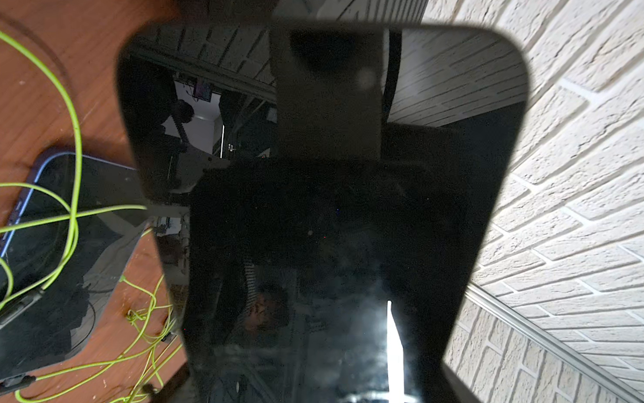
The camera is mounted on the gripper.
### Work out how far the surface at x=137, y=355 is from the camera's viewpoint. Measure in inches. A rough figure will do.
13 in

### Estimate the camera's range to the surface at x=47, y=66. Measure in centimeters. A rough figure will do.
13 cm

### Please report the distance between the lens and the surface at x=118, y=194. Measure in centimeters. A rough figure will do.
19 cm

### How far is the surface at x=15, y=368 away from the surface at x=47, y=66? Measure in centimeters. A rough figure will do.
18 cm

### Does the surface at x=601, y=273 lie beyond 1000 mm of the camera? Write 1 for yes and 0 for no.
0

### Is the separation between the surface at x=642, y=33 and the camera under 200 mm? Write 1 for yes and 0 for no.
0

